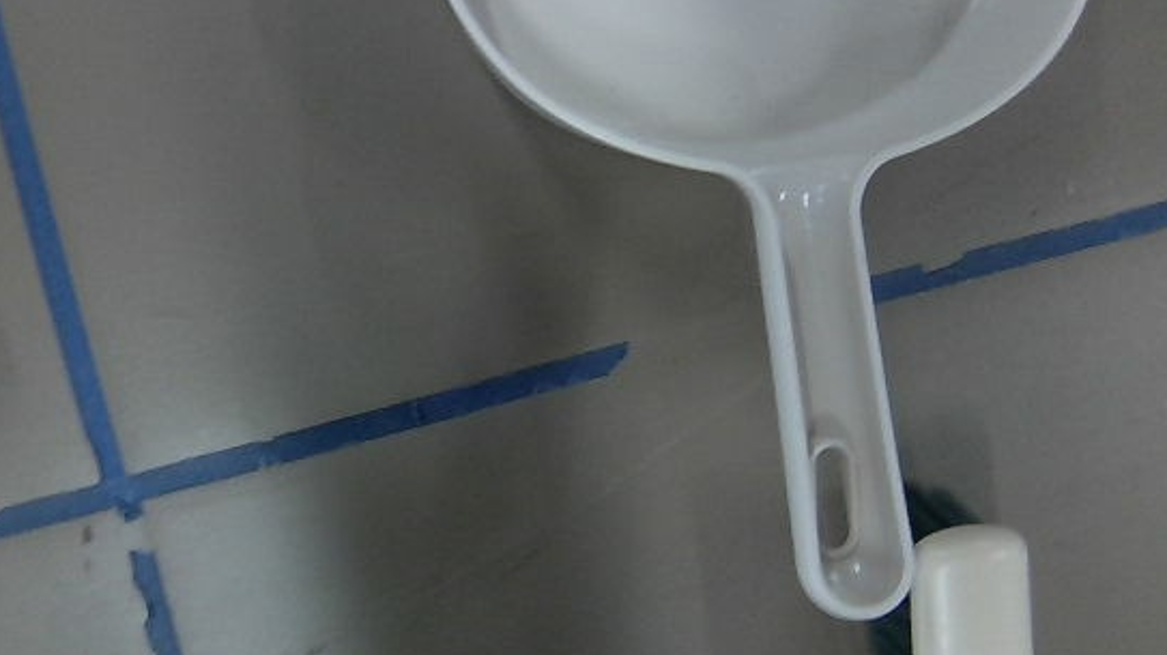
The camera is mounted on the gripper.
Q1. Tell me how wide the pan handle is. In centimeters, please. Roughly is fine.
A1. 3 centimeters

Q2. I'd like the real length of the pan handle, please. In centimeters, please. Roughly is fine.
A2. 13 centimeters

